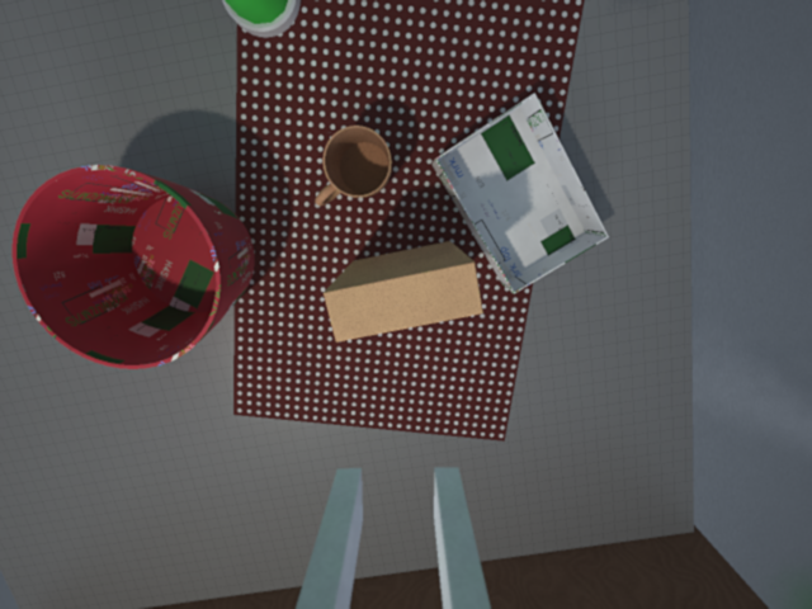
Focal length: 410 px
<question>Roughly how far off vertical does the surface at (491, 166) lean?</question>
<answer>roughly 90 degrees</answer>
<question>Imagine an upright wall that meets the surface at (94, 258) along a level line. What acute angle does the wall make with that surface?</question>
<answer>roughly 8 degrees</answer>
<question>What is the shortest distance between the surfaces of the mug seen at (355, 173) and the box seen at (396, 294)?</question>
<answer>roughly 7.7 centimeters</answer>
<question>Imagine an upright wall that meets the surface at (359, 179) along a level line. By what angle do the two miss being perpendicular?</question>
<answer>roughly 0 degrees</answer>
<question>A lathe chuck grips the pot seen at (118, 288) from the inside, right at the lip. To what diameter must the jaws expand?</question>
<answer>roughly 20.0 centimeters</answer>
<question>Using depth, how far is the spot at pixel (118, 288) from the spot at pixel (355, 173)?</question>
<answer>roughly 34.0 centimeters</answer>
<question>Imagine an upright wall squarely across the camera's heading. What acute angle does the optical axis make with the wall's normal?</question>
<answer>roughly 76 degrees</answer>
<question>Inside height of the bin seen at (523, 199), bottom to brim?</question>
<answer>roughly 6.1 centimeters</answer>
